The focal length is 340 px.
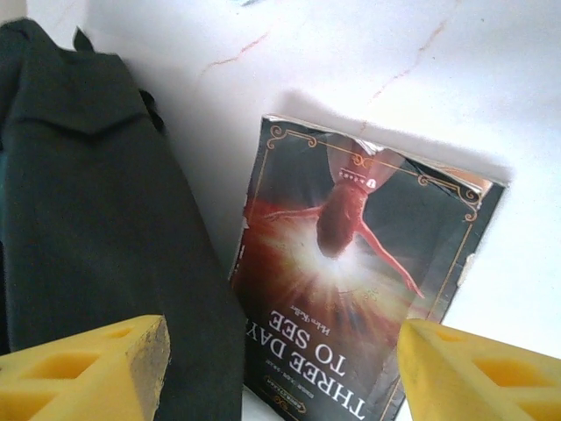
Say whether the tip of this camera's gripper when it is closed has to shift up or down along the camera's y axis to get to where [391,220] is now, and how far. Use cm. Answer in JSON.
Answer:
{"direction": "up", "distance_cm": 2.8}

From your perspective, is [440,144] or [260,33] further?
[260,33]

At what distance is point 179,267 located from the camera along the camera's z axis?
0.208 metres

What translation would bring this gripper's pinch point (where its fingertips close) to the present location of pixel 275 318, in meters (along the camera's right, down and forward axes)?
(-0.003, 0.045, 0.155)

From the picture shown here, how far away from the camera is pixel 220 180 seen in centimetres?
29.2

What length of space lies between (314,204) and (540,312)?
130 millimetres

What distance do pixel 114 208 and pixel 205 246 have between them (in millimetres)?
61

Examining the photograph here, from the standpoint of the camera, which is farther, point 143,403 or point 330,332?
point 330,332

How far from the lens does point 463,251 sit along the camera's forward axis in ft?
0.582

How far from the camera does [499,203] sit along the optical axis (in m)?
0.173

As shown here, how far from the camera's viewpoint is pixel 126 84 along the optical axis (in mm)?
286

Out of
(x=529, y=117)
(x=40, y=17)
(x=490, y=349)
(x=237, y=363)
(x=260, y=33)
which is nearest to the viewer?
(x=490, y=349)

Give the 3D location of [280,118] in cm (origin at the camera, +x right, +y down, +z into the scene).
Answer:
(0.2, -6.0, 22.8)

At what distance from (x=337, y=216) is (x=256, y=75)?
0.419 ft

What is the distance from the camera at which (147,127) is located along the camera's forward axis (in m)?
0.266

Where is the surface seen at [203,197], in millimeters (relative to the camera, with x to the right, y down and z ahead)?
(-66, -10, 307)

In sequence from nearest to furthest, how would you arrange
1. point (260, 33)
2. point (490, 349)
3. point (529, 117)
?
point (490, 349)
point (529, 117)
point (260, 33)

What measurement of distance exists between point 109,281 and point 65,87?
0.173 metres

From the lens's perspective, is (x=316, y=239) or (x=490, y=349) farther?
(x=316, y=239)

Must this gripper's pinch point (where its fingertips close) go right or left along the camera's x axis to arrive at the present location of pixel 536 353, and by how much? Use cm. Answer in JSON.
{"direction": "right", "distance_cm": 5.2}

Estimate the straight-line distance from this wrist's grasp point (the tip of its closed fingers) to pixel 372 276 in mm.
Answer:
127

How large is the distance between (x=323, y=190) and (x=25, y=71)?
239 mm

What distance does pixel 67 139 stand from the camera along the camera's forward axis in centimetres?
23.2

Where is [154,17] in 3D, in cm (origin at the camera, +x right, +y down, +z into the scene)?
(-12.0, -18.7, 33.3)

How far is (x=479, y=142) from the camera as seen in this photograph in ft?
0.579

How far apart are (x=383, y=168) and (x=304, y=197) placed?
0.055 m

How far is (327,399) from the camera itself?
0.761 ft
